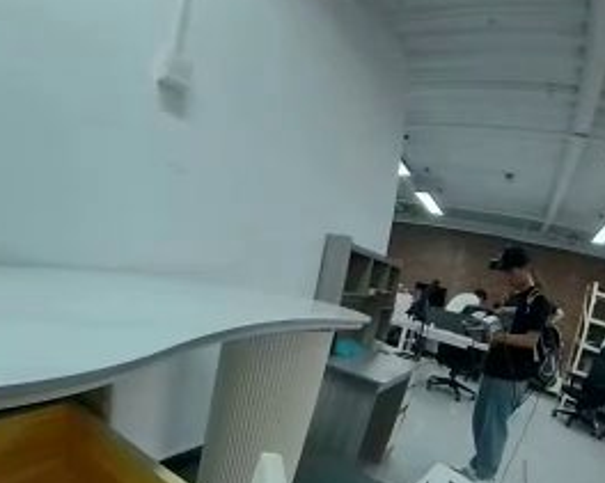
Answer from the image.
Input: What distance separates the point at (422,104) from the point at (118,78)?
(A) 5.64 m
(B) 10.41 m
(C) 3.05 m
Output: C
Input: Along the viewing direction, how far away is the point at (464,133)?
(A) 11.29 m
(B) 3.74 m
(C) 5.41 m
(D) 7.81 m
Output: B
Input: If you measured from the camera, would the point at (248,252) or the point at (395,477) be closer?
(A) the point at (395,477)
(B) the point at (248,252)
Output: B
Input: The point at (118,78) or the point at (395,163): which one is farther away from the camera?
(A) the point at (118,78)
(B) the point at (395,163)
Output: B
Input: What depth would a depth sensor at the camera report for the point at (383,248)?
(A) 1.26 m
(B) 0.64 m
(C) 2.45 m
Output: C
